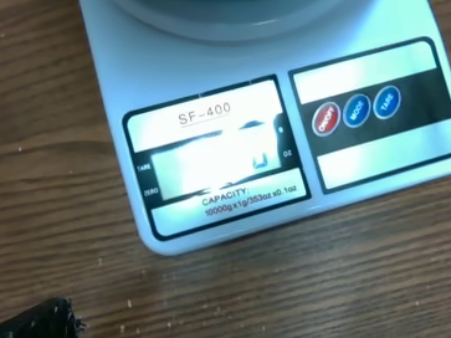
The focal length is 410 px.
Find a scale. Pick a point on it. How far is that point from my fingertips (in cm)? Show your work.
Where the fingertips would meet: at (269, 324), depth ~ 9.5 cm
Scale: at (285, 112), depth ~ 17.5 cm
Forward = object depth - fingertip depth = 17.5 - 9.5 = 8.0 cm
Right of the fingertips ~ 0.6 cm
Down from the fingertips ~ -6.3 cm
Distance = sqrt(forward**2 + right**2 + down**2) = sqrt(8.0**2 + 0.6**2 + (-6.3)**2) = 10.2 cm
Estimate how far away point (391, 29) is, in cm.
18.1
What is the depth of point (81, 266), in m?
0.179
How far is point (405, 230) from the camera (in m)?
0.188
